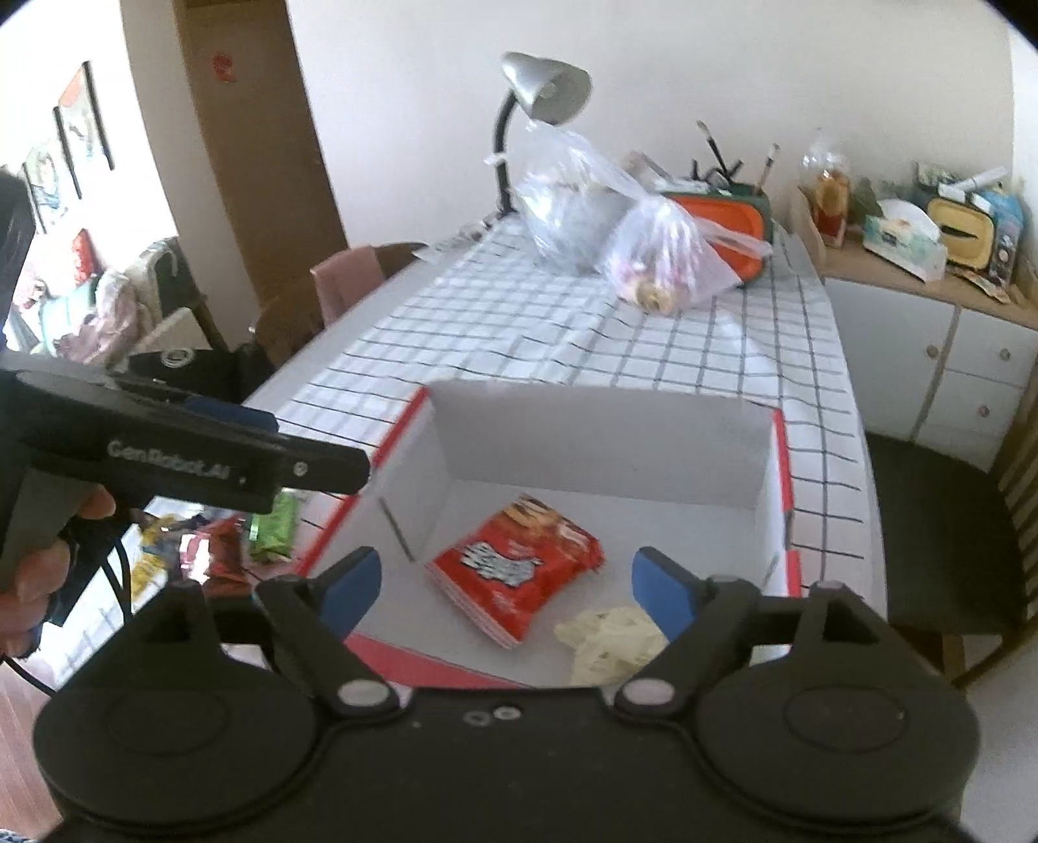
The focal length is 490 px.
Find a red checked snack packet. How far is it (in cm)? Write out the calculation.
Position in the image: (503, 572)
Edges: (465, 612), (564, 518)
Size in pixels = sqrt((564 - 465)^2 + (612 - 518)^2) = 137 px
True size ≈ 10.0 cm
Depth = focal length * true size / size in pixels = 490 * 10.0 / 137 = 35.8 cm
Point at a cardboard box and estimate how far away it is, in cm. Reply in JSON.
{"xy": [686, 475], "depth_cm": 36.3}
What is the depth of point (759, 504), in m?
0.342
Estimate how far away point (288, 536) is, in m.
0.403
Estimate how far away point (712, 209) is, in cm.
58.0
